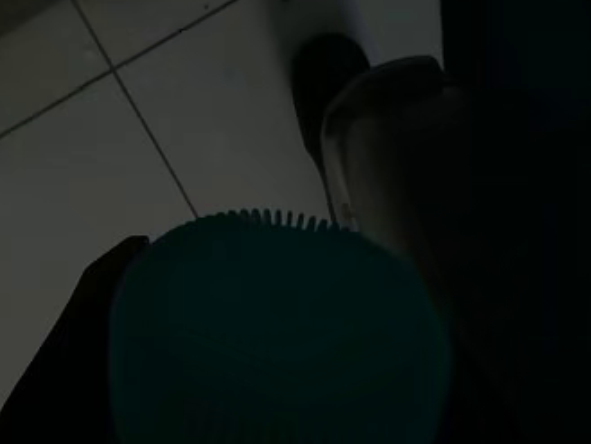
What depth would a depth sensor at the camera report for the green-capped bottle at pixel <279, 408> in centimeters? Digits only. 6.7
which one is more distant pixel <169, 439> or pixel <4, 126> pixel <4, 126>
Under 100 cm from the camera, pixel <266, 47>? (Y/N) Y
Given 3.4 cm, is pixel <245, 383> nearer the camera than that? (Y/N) N
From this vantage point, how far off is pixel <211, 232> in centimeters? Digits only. 7.8
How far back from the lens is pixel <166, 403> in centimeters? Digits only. 6.7
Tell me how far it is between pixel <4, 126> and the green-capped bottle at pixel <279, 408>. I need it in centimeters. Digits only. 59.5
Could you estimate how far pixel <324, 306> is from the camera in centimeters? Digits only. 7.4
